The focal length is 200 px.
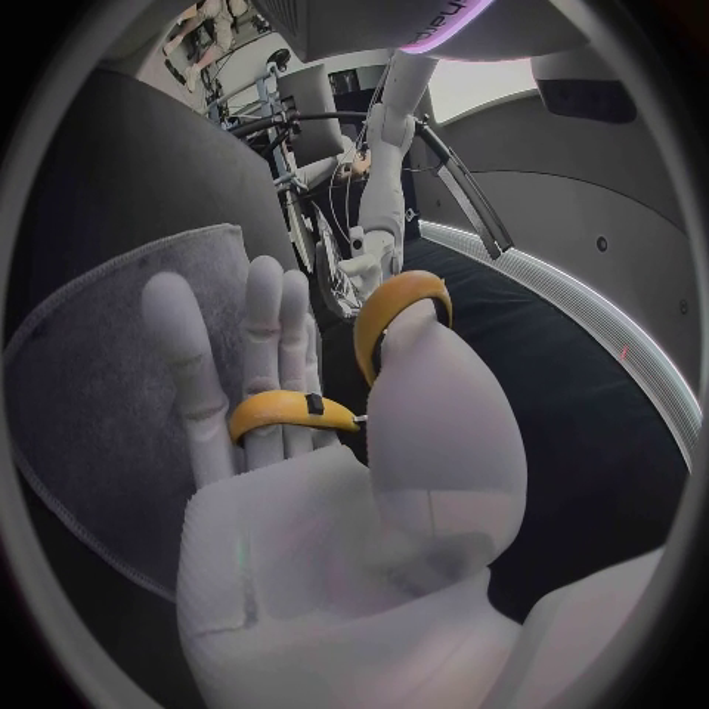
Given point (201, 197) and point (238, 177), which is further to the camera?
point (238, 177)

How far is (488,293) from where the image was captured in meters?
1.36

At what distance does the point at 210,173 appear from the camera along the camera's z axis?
0.19 meters

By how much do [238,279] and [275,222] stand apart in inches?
13.81

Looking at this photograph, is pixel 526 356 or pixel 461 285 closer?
pixel 526 356

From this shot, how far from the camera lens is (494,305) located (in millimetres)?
1252

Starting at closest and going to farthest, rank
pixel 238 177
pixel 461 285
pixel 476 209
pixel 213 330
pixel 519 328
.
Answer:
1. pixel 213 330
2. pixel 238 177
3. pixel 476 209
4. pixel 519 328
5. pixel 461 285

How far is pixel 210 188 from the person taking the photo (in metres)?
0.19

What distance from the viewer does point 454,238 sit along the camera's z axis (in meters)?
1.96

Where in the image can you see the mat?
[105, 371]

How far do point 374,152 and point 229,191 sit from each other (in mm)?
358

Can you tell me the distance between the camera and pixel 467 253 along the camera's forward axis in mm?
1834

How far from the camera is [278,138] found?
60.6cm

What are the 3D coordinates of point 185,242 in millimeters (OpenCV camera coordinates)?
(-157, -85, 140)

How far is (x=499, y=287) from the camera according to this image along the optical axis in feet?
4.45

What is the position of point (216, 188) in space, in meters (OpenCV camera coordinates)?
(-0.188, -0.189, 0.207)

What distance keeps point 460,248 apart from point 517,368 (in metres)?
1.49

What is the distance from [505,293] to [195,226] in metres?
1.85
